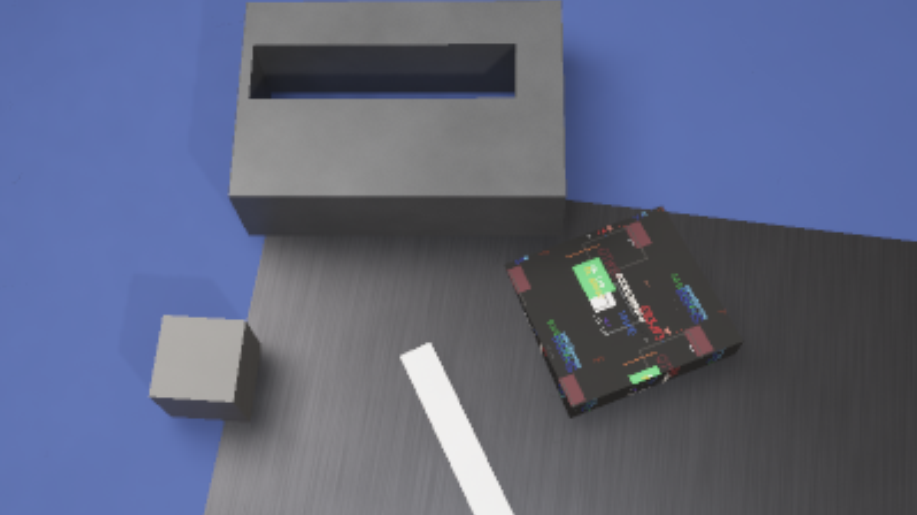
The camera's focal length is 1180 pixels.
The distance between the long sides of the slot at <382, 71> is 3.3 centimeters.
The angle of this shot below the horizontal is 69°.
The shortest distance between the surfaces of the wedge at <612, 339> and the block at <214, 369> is 13.8 centimeters.
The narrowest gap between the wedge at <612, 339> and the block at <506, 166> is 0.4 centimeters.
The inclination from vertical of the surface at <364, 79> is 0°.
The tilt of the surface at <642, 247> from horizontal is 14°.
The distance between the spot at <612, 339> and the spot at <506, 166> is 10.5 centimeters.
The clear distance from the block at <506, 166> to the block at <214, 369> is 6.2 centimeters.
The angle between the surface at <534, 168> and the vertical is 90°.
